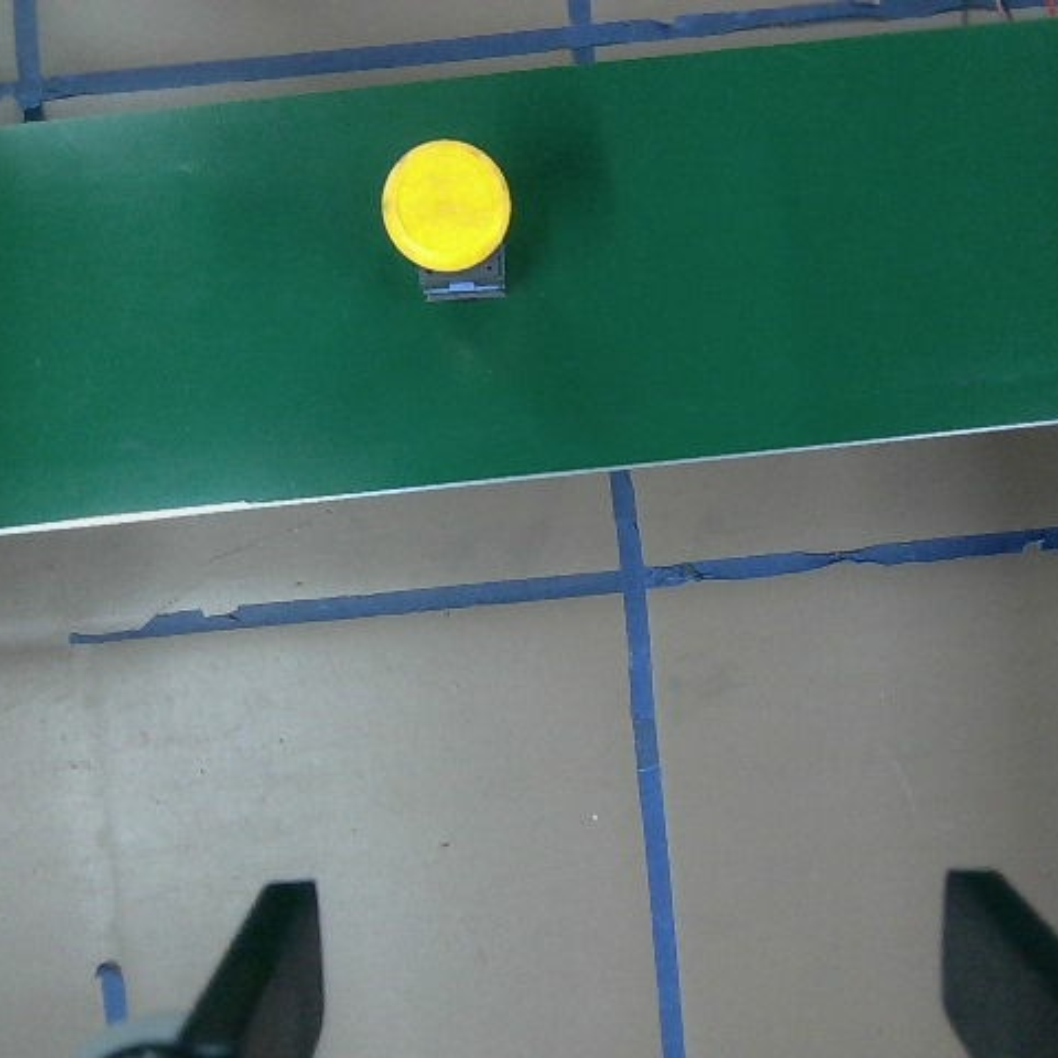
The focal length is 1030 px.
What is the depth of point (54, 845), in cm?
45.6
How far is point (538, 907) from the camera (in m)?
0.46
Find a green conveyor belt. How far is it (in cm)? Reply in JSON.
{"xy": [957, 230], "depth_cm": 38.0}
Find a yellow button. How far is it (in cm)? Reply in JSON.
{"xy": [444, 192], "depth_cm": 33.2}
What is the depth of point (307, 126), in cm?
38.2
